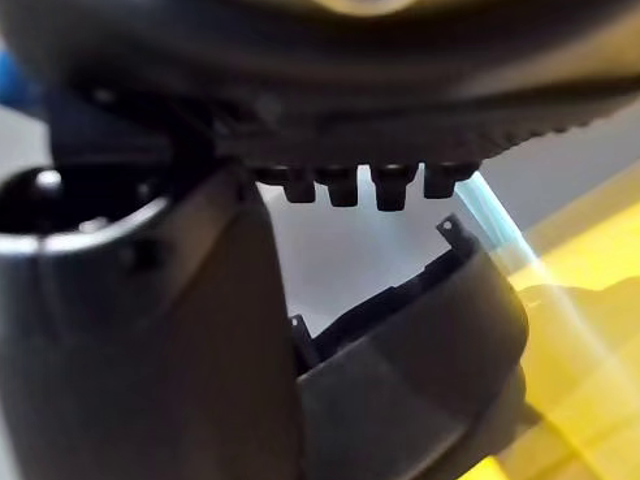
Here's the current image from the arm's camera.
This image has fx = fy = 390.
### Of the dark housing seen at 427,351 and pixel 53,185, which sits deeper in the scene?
dark housing seen at 427,351

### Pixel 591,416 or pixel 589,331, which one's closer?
pixel 591,416

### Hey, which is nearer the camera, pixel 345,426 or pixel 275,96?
pixel 275,96

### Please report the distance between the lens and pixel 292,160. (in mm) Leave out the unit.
55

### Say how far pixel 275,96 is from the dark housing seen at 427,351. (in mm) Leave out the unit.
58

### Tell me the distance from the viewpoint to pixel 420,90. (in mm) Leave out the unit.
45

